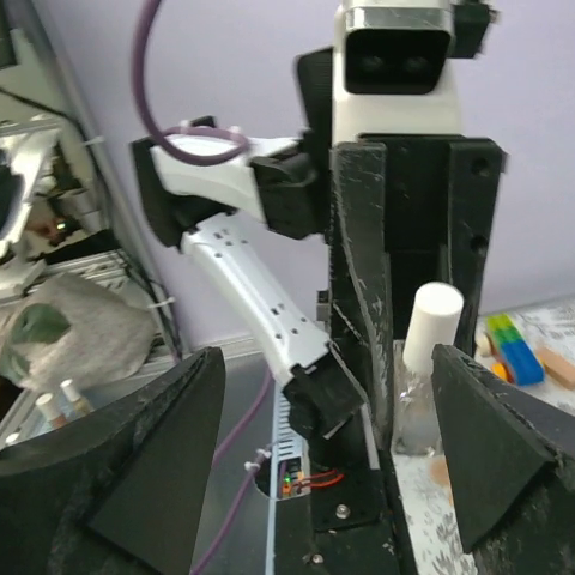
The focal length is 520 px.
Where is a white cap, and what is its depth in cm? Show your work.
Location: (439, 302)
Opposite edges: (421, 374), (443, 283)
Apparent span = √((443 − 421)² + (374 − 283)²) = 94 px
True span ≈ 3.3 cm
Distance = focal length × true span / apparent span = 520 × 3.3 / 94 = 18.3 cm
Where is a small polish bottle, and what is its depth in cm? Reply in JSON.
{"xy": [65, 383], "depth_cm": 75.2}
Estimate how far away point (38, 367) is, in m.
0.771
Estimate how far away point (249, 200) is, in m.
0.406
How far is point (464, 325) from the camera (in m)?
0.208
